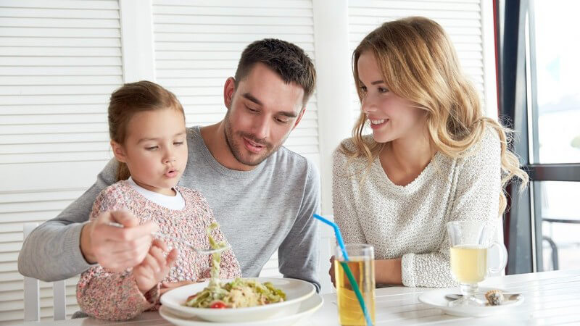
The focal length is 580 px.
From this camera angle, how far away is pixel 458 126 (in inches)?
78.8

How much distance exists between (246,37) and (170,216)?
5.19 feet

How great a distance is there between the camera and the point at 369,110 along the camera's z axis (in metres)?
1.88

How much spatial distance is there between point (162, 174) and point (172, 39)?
55.1 inches

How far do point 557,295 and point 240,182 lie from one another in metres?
1.01

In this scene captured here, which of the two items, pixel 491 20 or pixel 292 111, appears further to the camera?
pixel 491 20

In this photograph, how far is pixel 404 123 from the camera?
6.19ft

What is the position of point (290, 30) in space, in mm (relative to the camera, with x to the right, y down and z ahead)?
(2, -667, 2936)

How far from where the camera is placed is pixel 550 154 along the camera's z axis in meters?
3.30

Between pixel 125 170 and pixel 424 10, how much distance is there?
211 cm

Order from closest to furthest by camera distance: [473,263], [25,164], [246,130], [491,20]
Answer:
[473,263], [246,130], [25,164], [491,20]

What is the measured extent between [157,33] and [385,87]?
1.32m

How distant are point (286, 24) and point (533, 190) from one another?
173 centimetres

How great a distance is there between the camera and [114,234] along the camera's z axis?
105 centimetres

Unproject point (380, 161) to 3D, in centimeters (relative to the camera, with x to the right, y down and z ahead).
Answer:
(32, -1, 203)

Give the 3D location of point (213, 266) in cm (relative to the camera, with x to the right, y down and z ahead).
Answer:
(-16, 22, 121)

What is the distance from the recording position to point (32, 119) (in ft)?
8.50

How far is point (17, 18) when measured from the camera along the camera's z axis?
8.46 ft

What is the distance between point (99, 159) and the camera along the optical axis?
8.79 ft

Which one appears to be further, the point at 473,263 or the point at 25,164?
the point at 25,164

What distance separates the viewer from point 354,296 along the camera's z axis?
3.55ft

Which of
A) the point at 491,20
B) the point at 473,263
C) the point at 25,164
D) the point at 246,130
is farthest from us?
the point at 491,20
